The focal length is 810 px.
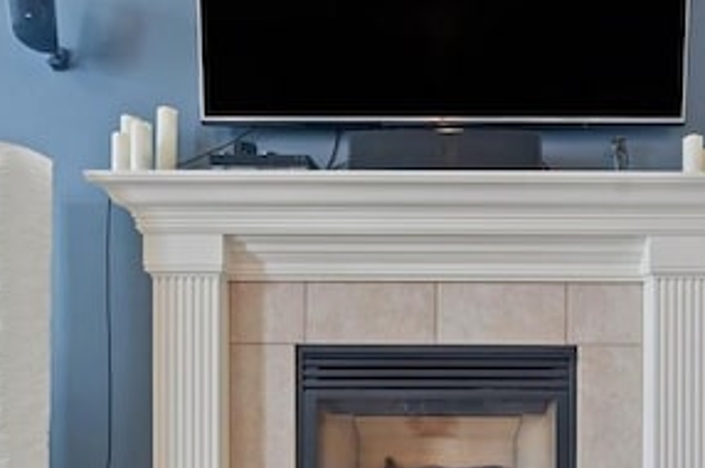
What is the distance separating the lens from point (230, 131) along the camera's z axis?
97.9 inches

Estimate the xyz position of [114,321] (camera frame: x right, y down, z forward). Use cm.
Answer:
(-69, 27, 245)

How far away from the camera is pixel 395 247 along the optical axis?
2278mm

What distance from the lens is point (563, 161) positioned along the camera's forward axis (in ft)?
7.75

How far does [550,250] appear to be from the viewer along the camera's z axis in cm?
224

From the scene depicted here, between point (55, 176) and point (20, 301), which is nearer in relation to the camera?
point (20, 301)

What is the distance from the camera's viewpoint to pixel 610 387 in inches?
87.0

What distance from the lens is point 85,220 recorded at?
8.18 ft

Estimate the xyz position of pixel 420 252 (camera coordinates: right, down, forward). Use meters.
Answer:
(0.20, 0.06, 2.28)

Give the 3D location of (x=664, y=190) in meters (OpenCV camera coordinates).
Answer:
(0.83, -0.11, 2.11)

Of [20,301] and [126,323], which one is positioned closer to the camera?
[20,301]

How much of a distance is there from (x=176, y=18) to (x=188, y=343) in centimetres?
97

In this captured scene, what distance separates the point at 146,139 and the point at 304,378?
78cm

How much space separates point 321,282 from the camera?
2334 millimetres

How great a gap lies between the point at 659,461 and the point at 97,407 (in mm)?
1620

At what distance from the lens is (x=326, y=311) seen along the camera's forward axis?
2328 mm

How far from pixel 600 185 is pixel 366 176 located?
2.03ft

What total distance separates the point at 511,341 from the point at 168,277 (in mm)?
967

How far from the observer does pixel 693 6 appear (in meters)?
2.39

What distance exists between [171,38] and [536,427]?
61.6 inches
